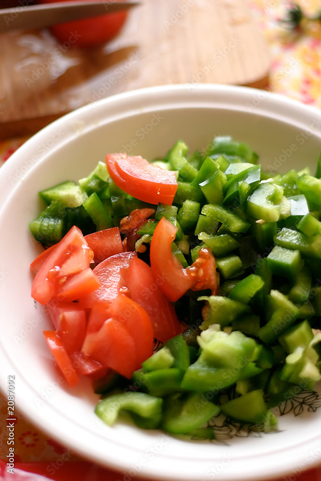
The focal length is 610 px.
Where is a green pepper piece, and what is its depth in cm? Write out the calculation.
Position in the image: (132, 406)
Edge pixels: (96, 406), (161, 409)
Size in the image = √((161 - 96)² + (409 - 406)²) = 65 px
Actual size ≈ 2.9 cm
Depth = focal length × actual size / size in the image = 610 × 2.9 / 65 = 27.2 cm
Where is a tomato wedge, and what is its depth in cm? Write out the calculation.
Position in the image: (168, 262)
Edge pixels: (159, 221), (176, 299)
Size in the image = √((176 - 159)² + (299 - 221)²) = 80 px
Actual size ≈ 3.8 cm
Depth = focal length × actual size / size in the image = 610 × 3.8 / 80 = 29.0 cm
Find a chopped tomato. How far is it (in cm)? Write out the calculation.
Position in the image: (152, 299)
Edge pixels: (132, 260), (172, 336)
Size in the image = √((172 - 132)² + (336 - 260)²) = 86 px
Actual size ≈ 4.1 cm
Depth = focal length × actual size / size in the image = 610 × 4.1 / 86 = 29.1 cm
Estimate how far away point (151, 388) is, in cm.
26.4
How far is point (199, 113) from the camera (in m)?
0.361
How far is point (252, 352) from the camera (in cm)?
26.2
